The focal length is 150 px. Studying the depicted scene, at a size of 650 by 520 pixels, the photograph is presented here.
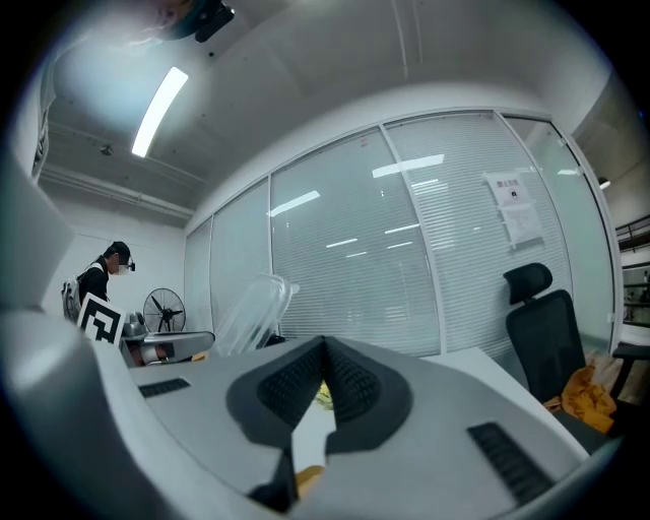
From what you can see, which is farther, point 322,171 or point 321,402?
point 322,171

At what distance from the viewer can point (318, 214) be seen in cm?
107.1

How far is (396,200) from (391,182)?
0.463ft

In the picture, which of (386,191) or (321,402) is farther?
(386,191)

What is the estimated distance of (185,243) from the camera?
2144 millimetres

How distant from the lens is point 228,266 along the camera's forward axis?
4.708 ft

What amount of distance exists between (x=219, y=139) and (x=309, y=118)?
171.6 centimetres

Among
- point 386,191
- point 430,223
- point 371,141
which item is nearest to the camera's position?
point 430,223

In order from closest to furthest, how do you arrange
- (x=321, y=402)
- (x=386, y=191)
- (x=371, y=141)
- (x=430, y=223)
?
(x=321, y=402) < (x=430, y=223) < (x=386, y=191) < (x=371, y=141)

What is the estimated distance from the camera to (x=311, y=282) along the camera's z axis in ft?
3.34

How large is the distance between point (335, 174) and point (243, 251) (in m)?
1.08

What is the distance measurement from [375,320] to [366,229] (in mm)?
549

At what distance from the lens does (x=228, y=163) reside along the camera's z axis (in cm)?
188.6

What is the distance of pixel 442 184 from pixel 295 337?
1.41 metres

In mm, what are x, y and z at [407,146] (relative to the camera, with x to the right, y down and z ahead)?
(579, -815, 869)

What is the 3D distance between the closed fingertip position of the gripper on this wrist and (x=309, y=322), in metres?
0.96

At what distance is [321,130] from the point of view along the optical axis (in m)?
1.21

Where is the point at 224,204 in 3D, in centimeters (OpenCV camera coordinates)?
(-127.2, -69.8, 164.0)

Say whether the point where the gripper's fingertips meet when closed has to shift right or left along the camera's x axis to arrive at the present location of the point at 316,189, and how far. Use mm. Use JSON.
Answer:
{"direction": "left", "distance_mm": 74}

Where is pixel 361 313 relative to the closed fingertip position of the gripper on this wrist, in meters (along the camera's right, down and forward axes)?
(0.208, 0.258, 0.753)

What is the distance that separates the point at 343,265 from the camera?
37.12 inches

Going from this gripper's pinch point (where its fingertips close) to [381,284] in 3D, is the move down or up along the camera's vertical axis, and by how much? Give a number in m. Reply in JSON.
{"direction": "down", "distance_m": 0.087}

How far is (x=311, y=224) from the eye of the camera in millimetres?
1082

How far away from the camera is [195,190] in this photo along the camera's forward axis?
2.35m

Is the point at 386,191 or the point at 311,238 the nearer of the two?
the point at 386,191

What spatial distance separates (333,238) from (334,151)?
759mm

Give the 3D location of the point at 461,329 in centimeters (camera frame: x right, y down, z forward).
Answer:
(72.7, 37.3, 62.3)
